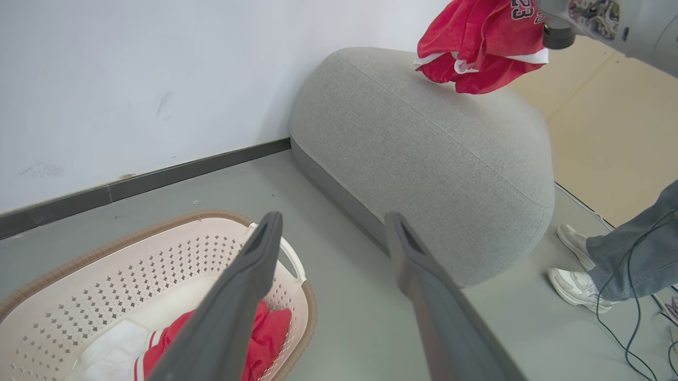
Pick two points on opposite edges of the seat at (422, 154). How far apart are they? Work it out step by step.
True size ≈ 56.0 cm
Opposite edges: (300, 89), (550, 222)
Size in the image = √((550 - 300)² + (222 - 89)²) = 283 px
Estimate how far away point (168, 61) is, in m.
0.380
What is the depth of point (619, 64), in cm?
135.9
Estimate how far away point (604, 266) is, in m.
0.846
